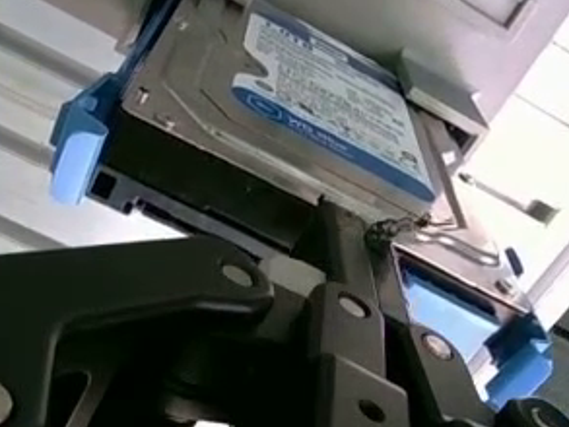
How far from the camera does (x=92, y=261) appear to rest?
0.324 feet

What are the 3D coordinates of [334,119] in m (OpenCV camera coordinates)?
(0.014, -0.025, 0.210)

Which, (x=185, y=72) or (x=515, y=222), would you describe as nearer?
(x=185, y=72)

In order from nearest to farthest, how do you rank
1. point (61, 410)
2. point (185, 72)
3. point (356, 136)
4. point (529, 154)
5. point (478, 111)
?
1. point (61, 410)
2. point (185, 72)
3. point (356, 136)
4. point (478, 111)
5. point (529, 154)

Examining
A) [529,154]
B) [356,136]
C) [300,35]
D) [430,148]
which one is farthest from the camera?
[529,154]

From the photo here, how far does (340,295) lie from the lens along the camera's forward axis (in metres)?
0.12

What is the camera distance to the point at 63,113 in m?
0.15

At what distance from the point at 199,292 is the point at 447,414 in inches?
1.48

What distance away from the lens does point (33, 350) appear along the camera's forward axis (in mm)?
79

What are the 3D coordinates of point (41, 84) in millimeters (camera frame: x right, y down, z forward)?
(-96, -51, 313)

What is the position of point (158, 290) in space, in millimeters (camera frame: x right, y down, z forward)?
(-16, 10, 99)

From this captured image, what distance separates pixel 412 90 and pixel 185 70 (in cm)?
10.6

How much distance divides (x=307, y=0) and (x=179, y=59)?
0.11 meters

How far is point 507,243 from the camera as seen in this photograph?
1.123 feet

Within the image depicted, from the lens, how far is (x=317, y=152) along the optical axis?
7.26 inches

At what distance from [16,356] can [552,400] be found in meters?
1.49

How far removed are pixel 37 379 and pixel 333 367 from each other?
0.04 meters

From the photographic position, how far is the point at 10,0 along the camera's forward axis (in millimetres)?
298

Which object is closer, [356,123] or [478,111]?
[356,123]

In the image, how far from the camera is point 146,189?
0.16m

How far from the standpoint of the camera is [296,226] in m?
0.17

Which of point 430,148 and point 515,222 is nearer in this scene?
point 430,148
